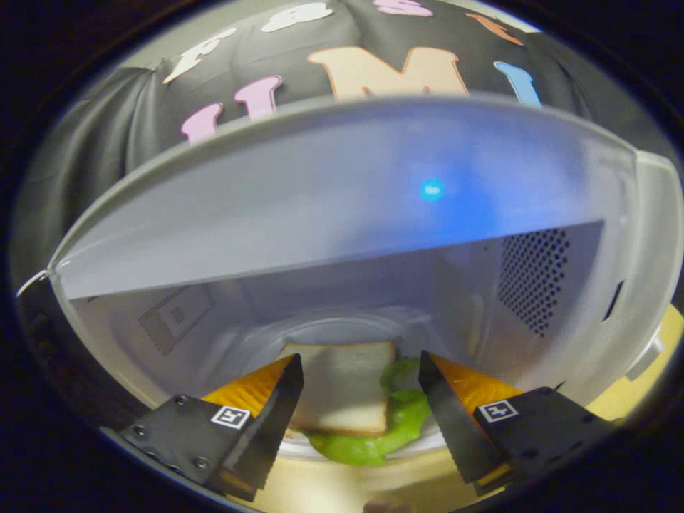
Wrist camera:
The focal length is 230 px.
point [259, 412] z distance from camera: 6.7 centimetres
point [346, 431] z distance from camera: 11.4 centimetres
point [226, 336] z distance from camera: 24.7 centimetres
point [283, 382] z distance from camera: 10.1 centimetres
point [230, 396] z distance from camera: 7.7 centimetres
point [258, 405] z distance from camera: 7.2 centimetres
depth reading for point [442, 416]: 7.5 centimetres
